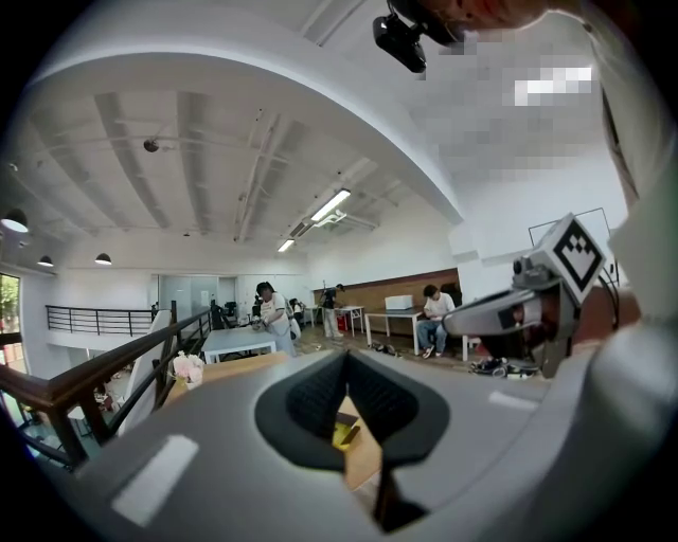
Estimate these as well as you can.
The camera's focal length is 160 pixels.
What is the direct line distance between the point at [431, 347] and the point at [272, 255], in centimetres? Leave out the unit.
564.5

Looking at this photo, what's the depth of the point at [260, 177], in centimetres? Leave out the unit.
245.4

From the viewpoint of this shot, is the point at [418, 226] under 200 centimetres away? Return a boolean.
False

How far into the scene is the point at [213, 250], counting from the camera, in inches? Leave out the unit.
180.4

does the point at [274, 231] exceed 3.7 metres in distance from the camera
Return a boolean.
True

